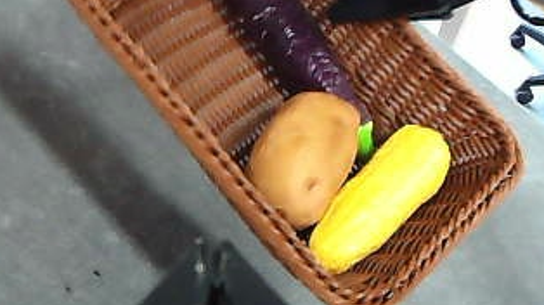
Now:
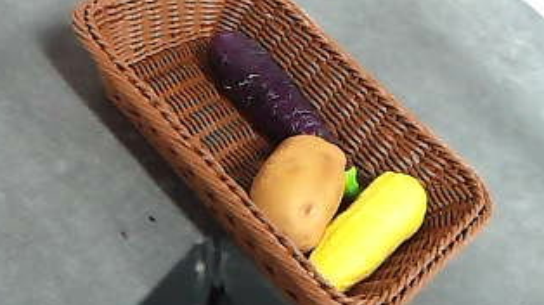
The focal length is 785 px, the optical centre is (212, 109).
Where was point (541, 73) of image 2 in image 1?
hidden
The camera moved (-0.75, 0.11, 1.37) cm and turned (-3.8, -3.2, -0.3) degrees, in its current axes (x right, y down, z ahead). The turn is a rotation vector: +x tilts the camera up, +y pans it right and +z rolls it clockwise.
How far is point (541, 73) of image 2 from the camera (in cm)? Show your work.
Same point in image 1: hidden, so can't triangulate
Estimated depth ≈ 84.0 cm
